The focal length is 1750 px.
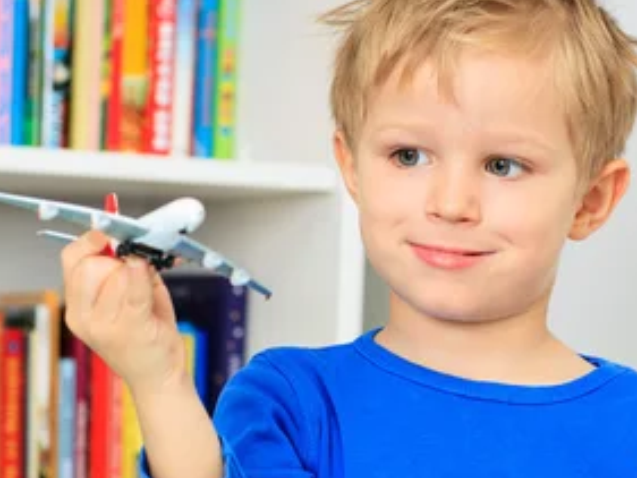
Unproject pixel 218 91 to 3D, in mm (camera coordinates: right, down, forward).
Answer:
(-98, -145, 1732)

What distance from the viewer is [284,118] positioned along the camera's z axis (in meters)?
1.68

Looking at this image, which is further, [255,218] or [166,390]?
[255,218]

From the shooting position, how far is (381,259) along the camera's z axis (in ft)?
3.18

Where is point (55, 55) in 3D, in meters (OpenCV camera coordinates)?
(-0.25, -0.17, 1.67)

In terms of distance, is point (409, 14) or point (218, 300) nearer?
point (409, 14)

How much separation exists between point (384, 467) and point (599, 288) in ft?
1.99

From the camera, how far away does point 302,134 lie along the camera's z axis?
1.65 meters

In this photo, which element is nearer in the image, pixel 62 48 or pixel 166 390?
pixel 166 390

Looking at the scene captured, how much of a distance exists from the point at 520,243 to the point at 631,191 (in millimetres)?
529

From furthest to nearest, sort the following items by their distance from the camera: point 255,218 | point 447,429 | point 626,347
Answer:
point 255,218 > point 626,347 > point 447,429

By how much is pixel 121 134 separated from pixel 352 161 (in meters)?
0.70

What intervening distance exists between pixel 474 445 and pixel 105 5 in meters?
0.86

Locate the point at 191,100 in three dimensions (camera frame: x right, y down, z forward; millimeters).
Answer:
(-124, -135, 1719)

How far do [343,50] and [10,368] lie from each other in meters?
0.77

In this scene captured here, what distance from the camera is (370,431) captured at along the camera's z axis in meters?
0.95

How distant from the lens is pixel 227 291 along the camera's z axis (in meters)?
1.71

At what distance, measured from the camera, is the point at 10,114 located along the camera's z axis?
5.40ft

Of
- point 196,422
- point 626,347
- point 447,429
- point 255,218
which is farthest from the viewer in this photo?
point 255,218

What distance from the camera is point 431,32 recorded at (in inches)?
37.5

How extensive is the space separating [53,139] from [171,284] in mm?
216

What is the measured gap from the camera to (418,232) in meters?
0.95

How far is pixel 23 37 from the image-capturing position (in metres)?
1.66
